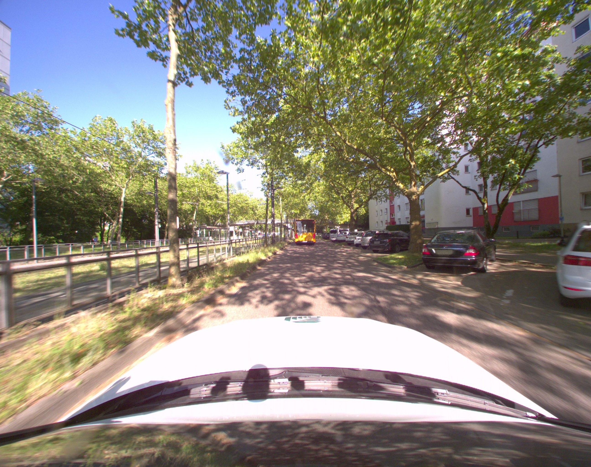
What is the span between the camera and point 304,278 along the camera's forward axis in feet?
23.8

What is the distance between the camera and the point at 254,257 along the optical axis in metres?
11.1

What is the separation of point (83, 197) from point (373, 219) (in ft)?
189

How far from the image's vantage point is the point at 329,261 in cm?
1145

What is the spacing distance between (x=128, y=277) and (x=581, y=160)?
3126 centimetres

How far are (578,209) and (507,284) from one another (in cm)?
2209

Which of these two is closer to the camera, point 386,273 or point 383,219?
point 386,273

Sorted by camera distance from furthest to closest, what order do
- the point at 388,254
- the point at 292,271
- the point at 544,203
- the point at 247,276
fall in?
the point at 544,203 > the point at 388,254 > the point at 292,271 > the point at 247,276

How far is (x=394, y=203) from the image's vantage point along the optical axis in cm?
4767

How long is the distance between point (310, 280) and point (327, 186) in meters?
24.8

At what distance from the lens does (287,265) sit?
10199 mm

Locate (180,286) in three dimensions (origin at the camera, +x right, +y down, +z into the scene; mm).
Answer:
(-2858, 1283, 5292)

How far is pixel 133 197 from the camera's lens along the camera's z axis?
91.6 ft

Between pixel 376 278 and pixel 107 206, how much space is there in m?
45.0

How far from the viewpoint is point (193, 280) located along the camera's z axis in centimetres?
645

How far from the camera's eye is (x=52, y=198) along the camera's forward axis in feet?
106

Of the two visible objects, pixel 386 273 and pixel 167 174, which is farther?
pixel 386 273

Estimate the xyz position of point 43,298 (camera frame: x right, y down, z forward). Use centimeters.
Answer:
(-501, 129, 432)

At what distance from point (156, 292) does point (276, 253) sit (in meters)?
11.6

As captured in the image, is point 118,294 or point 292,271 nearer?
point 118,294

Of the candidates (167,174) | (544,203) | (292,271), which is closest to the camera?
(167,174)

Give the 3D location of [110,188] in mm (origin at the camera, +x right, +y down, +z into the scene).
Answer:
(-22492, -5101, 26312)

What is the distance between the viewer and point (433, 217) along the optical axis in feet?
97.4
